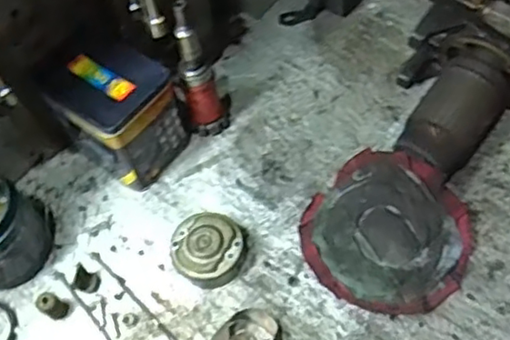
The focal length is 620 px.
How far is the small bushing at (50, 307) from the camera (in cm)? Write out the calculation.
Endpoints: (38, 296), (66, 315)
Real size ≈ 3.4 cm
Size in the image = sqrt((66 - 38)^2 + (315 - 296)^2) = 34 px
Depth = focal length * real size / size in the image = 620 * 3.4 / 34 = 62.0 cm
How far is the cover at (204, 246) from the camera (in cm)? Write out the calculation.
Endpoints: (170, 250), (247, 250)
Real size ≈ 8.0 cm
Size in the image = 247 - 170 = 77 px
Depth = focal length * real size / size in the image = 620 * 8.0 / 77 = 64.4 cm
